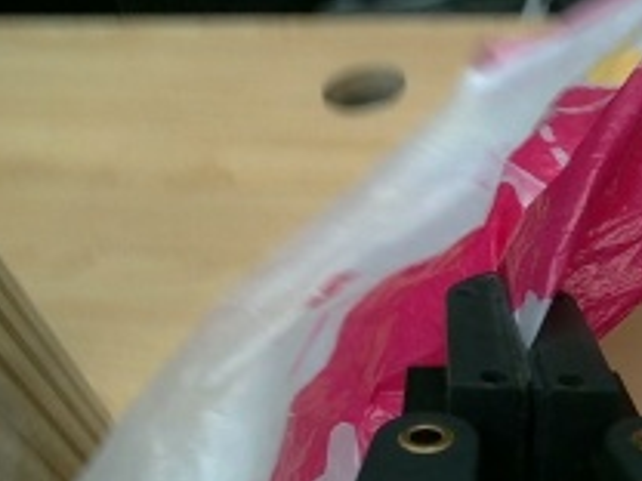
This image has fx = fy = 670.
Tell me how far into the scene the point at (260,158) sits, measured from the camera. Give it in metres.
roughly 0.369 m
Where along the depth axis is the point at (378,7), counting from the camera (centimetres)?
roughly 189.2 cm
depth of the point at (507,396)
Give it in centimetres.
roughly 7.4 cm
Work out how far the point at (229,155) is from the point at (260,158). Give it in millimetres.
roughly 19 mm
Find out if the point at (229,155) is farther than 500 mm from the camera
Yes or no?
no
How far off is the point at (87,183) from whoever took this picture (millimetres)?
roughly 388 mm
